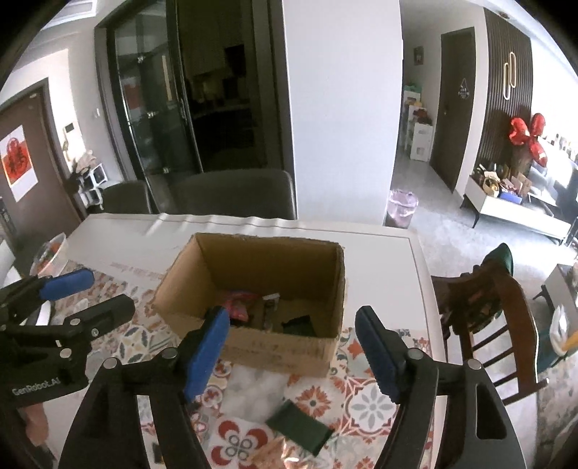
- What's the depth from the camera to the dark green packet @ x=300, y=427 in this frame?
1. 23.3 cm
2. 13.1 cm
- 1
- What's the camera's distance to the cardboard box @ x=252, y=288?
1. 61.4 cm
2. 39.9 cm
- 2
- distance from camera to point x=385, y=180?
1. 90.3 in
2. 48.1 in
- 2
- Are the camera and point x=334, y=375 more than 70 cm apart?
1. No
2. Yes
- 1
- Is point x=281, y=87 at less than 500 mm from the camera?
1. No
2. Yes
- 1
